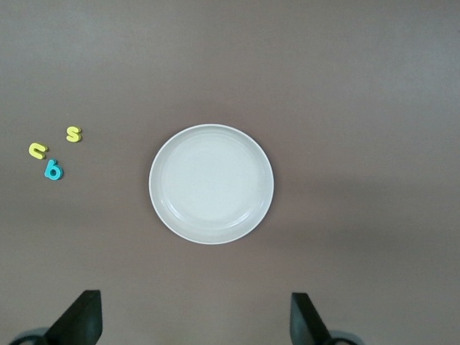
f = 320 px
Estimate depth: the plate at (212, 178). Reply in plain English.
The depth of the plate at (212, 178) is 53.2 centimetres.
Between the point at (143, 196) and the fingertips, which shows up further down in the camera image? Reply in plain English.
The fingertips are further down in the camera image.
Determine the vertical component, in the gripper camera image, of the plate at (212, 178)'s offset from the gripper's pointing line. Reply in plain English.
To line the gripper up with the plate at (212, 178) in its own frame, it must move 2.2 centimetres up.
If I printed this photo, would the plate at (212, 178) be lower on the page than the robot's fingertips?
No.
